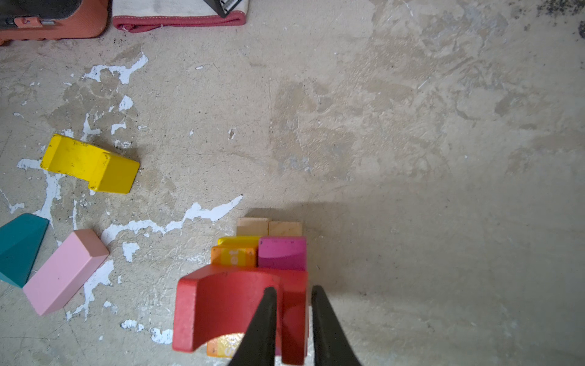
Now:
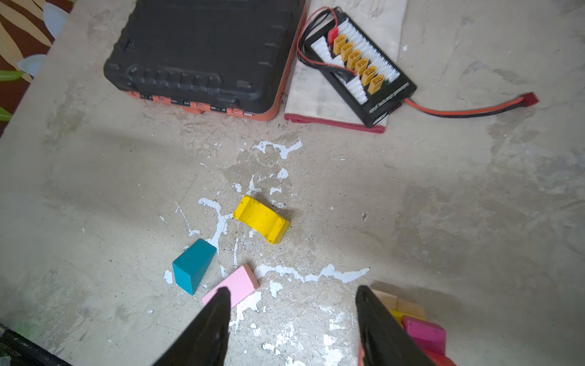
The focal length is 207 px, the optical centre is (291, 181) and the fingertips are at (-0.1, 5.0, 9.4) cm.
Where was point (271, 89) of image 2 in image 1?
out of view
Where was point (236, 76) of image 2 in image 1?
out of view
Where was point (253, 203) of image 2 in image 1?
[73, 146]
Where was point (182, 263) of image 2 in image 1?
out of view
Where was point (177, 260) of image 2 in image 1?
out of view
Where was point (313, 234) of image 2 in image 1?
[171, 171]
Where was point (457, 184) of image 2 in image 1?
[336, 69]
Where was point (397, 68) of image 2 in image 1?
out of view
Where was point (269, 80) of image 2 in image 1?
out of view
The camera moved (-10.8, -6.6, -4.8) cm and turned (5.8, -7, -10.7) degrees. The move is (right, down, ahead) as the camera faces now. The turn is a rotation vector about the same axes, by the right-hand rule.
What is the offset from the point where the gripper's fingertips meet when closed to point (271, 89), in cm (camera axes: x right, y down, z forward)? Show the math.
Same point in image 1: out of view, so can't triangulate
Depth by eye ≈ 25.3 cm
Right of the camera ≈ -2.5 cm
Down from the camera ≈ -10.6 cm
Offset = (right, down, depth) - fingertips = (-2.5, -10.6, 25.3) - (-0.1, 5.0, 9.4) = (-2.4, -15.6, 15.9) cm
Between the fingers? no
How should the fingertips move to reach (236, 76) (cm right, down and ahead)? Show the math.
Same point in image 1: out of view, so can't triangulate
Depth by eye ≈ 24.9 cm
Right of the camera ≈ -6.7 cm
Down from the camera ≈ -11.9 cm
Offset = (right, down, depth) - fingertips = (-6.7, -11.9, 24.9) - (-0.1, 5.0, 9.4) = (-6.6, -16.9, 15.5) cm
Between the fingers? no
